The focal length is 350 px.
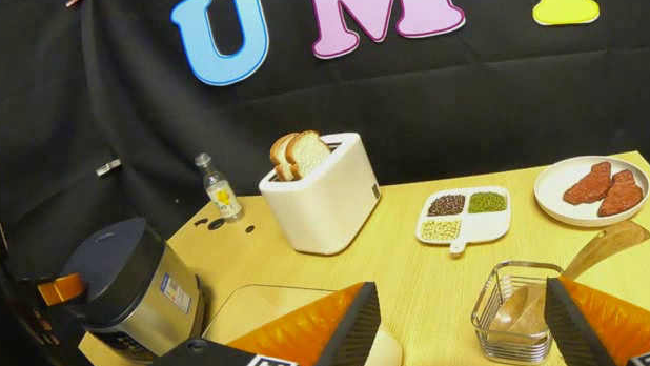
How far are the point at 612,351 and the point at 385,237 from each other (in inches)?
21.33

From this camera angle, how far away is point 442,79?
27.25 inches

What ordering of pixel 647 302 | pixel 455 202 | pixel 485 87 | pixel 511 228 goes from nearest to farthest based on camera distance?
pixel 647 302
pixel 511 228
pixel 455 202
pixel 485 87

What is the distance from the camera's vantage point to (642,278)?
26.6 centimetres

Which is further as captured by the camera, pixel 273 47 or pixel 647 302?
pixel 273 47

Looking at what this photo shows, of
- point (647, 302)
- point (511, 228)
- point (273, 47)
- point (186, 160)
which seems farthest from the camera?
point (186, 160)

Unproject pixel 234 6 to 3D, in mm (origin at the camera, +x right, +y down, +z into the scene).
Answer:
(-281, -480, 756)

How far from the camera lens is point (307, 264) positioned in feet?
2.014

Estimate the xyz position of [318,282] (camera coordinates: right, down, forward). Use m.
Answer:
(-0.023, 0.188, 0.557)

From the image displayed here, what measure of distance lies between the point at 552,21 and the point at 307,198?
2.190ft

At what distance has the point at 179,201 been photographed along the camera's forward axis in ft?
3.784

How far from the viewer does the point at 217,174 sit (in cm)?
84.5

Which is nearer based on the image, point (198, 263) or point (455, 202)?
point (455, 202)

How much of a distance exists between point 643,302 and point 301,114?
81.3 centimetres

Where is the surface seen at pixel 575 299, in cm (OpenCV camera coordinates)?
(8.8, 5.6, 9.7)

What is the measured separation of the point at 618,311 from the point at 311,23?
0.808 meters

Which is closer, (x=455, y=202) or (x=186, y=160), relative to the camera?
(x=455, y=202)

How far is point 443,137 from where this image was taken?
2.498 feet

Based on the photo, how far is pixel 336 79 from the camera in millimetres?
770

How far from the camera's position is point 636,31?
18.22 inches

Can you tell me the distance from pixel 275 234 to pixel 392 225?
0.912 ft

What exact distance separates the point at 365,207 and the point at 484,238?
254 mm

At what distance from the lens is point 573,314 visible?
86mm
